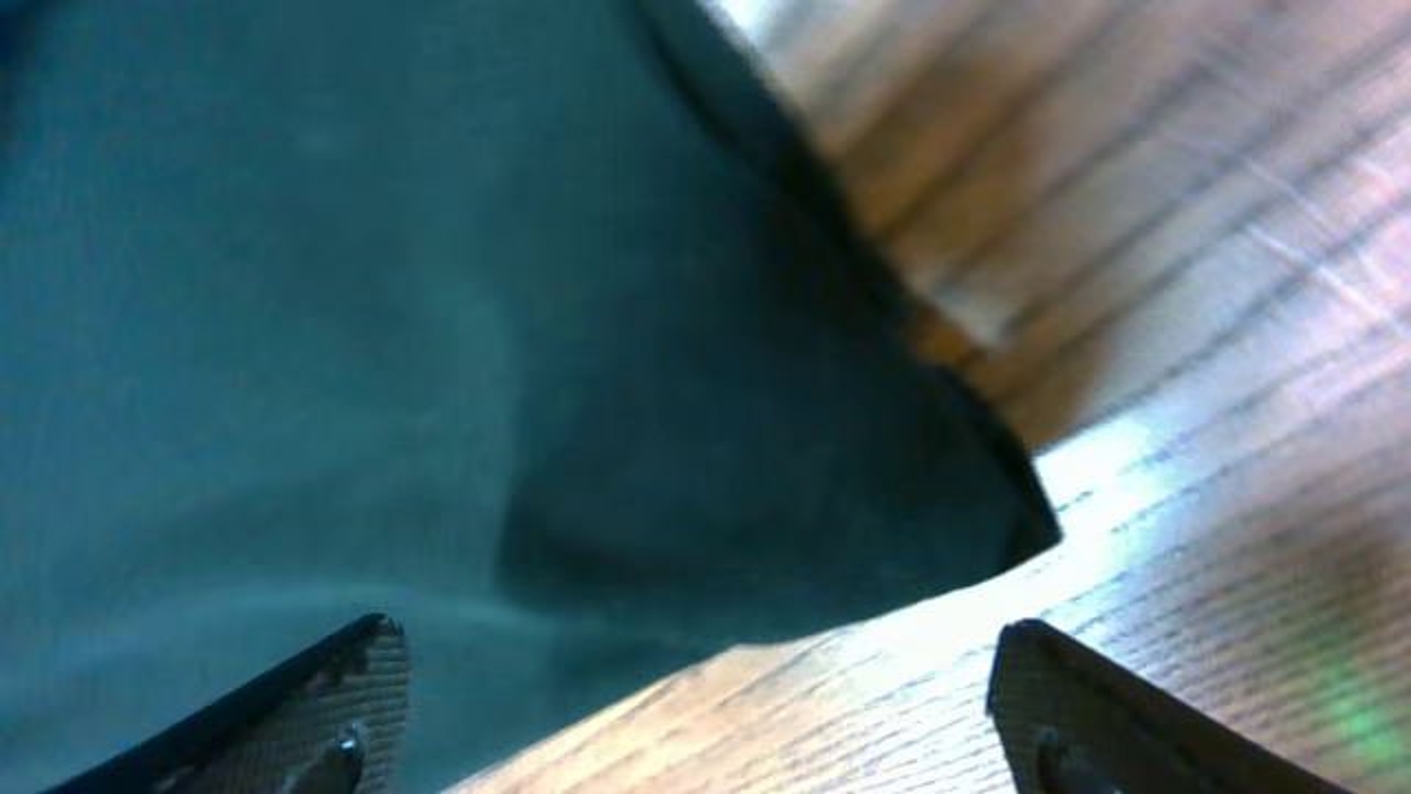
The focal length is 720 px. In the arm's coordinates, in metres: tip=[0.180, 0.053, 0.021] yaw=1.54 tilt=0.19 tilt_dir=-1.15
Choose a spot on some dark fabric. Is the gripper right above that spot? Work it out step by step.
Dark fabric: at (464, 373)
Spot straight below the gripper: (730, 514)
Gap right in the picture ≈ -0.046 m
Gap up in the picture ≈ 0.022 m
Picture right, in the arm's axes = (cos(yaw), sin(yaw)) = (cos(1.54), sin(1.54)) = (0.031, 1.000)
Picture up, in the arm's axes = (-sin(yaw), cos(yaw)) = (-1.000, 0.031)
Move = gap right · picture right + gap up · picture up = -0.046 · (0.031, 1.000) + 0.022 · (-1.000, 0.031) = (-0.023, -0.045) m
Goal = tip + move = (0.180, 0.053) + (-0.023, -0.045) = (0.157, 0.008) m
Length of the move = √((-0.023)² + (-0.045)²) = 0.051 m
Lined up (within 0.02 m)? 0.051 ≥ 0.02, so no
